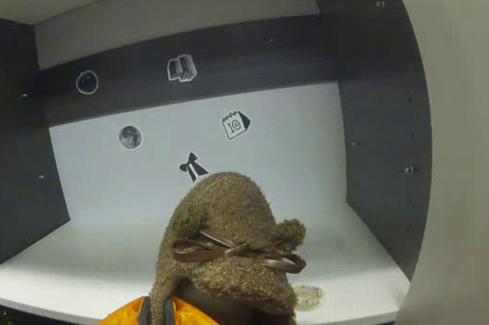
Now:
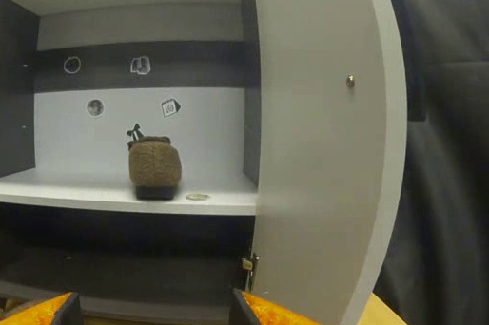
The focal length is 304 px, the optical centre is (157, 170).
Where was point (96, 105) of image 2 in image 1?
[131, 133]
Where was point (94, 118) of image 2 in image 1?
[132, 152]
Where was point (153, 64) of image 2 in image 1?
[199, 64]
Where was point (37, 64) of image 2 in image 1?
[42, 89]
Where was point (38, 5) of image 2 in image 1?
[23, 10]
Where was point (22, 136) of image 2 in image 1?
[42, 190]
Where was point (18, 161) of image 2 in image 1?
[45, 223]
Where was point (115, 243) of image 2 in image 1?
hidden
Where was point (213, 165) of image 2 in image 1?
[307, 199]
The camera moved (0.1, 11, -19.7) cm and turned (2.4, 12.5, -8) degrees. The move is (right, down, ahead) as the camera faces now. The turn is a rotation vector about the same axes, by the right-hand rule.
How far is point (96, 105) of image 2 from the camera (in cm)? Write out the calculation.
Match in image 1: (131, 133)
Lens distortion: too large to triangulate
Depth by eye: about 67.3 cm
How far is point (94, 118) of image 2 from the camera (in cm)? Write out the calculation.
Match in image 1: (132, 152)
Lens distortion: too large to triangulate
Depth by eye: about 68.0 cm
